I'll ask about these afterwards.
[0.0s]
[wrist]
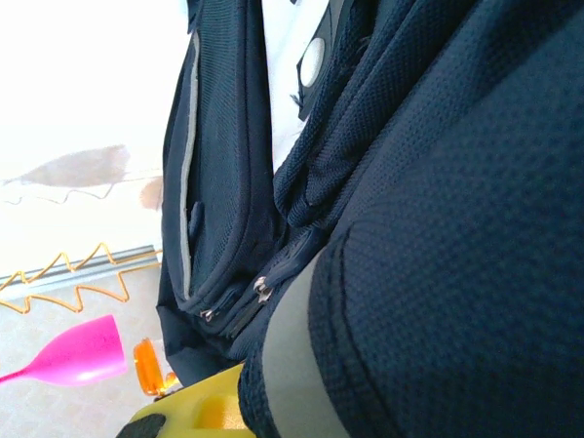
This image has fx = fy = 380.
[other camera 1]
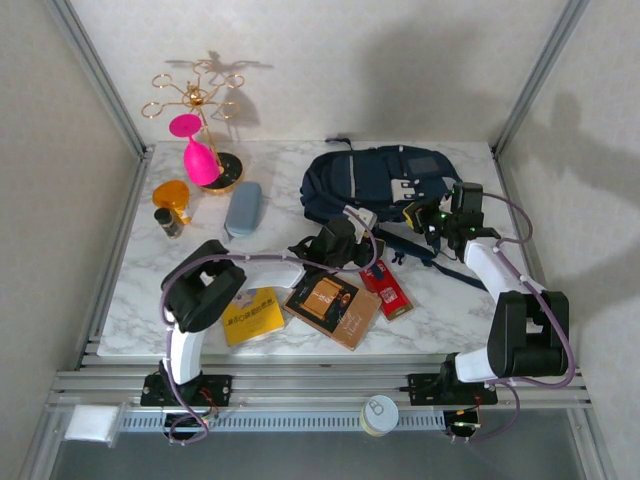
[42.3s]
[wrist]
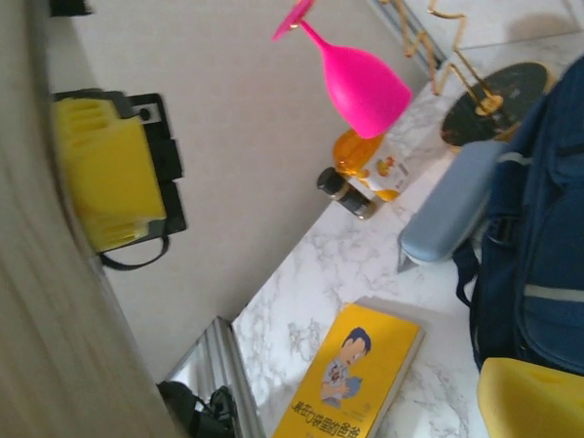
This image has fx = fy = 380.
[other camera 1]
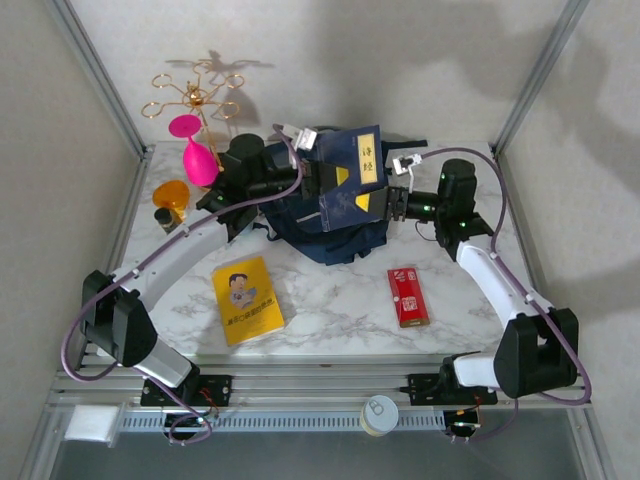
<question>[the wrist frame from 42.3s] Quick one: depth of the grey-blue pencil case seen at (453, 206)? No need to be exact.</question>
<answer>approximately 18 inches</answer>
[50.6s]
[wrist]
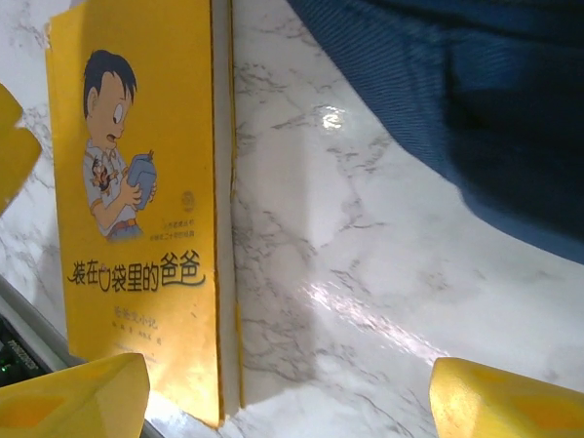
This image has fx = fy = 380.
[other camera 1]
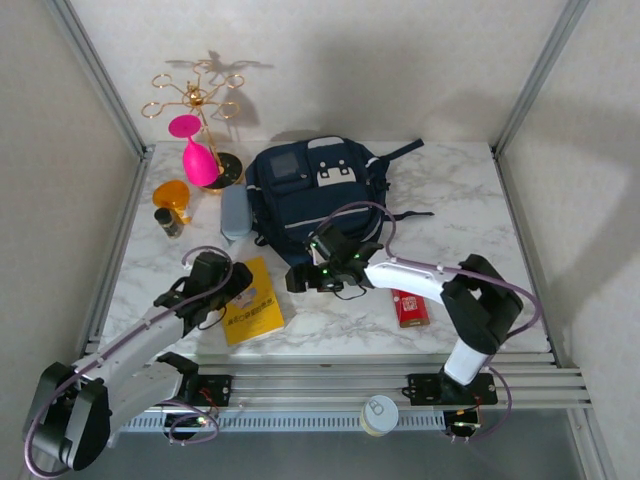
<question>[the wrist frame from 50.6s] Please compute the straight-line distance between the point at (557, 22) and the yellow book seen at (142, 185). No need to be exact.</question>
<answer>approximately 7 inches</answer>
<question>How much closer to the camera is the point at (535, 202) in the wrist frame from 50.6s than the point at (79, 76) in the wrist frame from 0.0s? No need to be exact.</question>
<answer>13 inches</answer>
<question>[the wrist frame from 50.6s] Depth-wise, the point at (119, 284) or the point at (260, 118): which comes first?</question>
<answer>the point at (260, 118)</answer>
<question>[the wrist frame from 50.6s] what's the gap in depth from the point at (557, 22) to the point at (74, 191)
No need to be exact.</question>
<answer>approximately 5 inches</answer>
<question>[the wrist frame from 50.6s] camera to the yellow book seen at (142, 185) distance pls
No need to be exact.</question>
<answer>approximately 8 inches</answer>
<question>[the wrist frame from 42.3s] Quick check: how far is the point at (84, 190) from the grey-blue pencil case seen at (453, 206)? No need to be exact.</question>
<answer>approximately 17 inches</answer>
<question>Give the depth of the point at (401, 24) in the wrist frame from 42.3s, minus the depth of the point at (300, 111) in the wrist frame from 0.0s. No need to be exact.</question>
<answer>21 inches</answer>
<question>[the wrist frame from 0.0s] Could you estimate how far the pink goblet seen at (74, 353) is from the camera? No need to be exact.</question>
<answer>approximately 19 inches</answer>
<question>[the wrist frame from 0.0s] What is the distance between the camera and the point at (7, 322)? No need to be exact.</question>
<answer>approximately 29 inches</answer>
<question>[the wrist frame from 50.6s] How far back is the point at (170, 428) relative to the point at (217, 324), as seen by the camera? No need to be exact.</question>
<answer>approximately 2 inches</answer>
